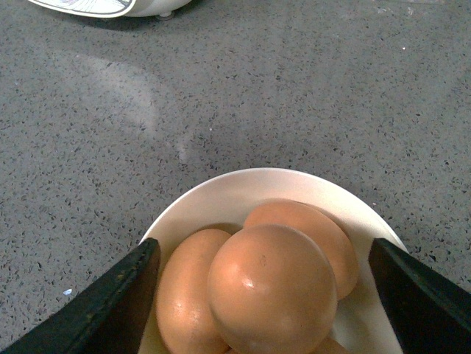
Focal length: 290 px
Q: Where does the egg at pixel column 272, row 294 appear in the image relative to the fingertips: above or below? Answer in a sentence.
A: The egg at pixel column 272, row 294 appears below the fingertips in the image.
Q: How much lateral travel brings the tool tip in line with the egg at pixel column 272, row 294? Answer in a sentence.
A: For the fingers to line up with the egg at pixel column 272, row 294, the hand should shift 0.2 cm right.
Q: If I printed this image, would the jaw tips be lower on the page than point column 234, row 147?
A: Yes.
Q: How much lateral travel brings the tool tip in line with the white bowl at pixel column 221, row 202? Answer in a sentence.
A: For the fingers to line up with the white bowl at pixel column 221, row 202, the hand should shift 1.5 cm left.
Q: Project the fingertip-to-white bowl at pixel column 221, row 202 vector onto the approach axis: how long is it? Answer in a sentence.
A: Only counting the approach direction, the white bowl at pixel column 221, row 202 is forward of the fingertip plane by 3.8 cm.
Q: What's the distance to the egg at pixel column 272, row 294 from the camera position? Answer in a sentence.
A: From the lens, the egg at pixel column 272, row 294 is about 7.7 cm away.
